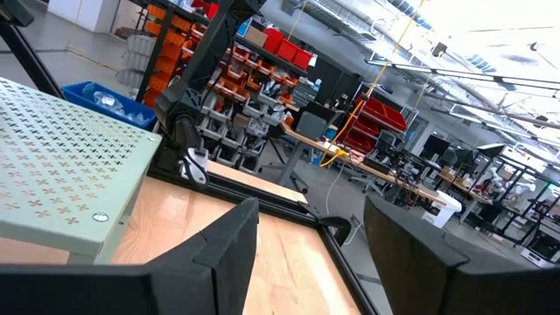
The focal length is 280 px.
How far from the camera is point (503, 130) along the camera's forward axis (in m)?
4.691

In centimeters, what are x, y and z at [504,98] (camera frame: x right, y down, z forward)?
(357.5, -97.3, 445.6)

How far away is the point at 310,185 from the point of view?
3.447 metres

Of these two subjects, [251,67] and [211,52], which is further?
[251,67]

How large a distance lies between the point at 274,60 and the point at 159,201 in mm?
1676

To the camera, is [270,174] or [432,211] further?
[432,211]

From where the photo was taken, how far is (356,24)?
14.259ft

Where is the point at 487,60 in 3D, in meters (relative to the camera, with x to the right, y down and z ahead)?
(3.044, -1.450, 4.101)

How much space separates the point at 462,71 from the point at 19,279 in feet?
17.316

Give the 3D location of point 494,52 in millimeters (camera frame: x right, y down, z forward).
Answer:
(3113, -1549, 4055)

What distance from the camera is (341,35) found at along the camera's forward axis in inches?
174.37

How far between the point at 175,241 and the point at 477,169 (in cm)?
543.4

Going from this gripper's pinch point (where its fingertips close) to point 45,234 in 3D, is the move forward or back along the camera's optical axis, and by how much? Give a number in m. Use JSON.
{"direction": "forward", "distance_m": 0.058}

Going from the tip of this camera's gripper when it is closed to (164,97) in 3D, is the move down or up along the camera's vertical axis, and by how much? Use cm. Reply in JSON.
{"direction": "up", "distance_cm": 13.1}

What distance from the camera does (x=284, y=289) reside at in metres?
0.427

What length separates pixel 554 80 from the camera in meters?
3.766

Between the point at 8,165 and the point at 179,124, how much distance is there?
0.314m

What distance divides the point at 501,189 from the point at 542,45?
2.254 meters

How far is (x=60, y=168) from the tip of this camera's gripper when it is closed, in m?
0.216

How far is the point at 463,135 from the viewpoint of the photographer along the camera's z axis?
4.907m

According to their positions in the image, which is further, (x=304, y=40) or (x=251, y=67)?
(x=304, y=40)

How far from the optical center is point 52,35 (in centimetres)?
341.9

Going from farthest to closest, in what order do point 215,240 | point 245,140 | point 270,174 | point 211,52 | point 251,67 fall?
point 270,174, point 245,140, point 251,67, point 211,52, point 215,240

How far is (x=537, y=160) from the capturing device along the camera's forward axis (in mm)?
4610

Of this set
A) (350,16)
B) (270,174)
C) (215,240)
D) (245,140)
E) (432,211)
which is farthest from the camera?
(350,16)

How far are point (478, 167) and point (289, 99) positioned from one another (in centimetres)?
409.7

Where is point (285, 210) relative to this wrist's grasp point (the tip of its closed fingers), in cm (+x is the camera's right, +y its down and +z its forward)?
(-0.1, 9.7, 52.7)
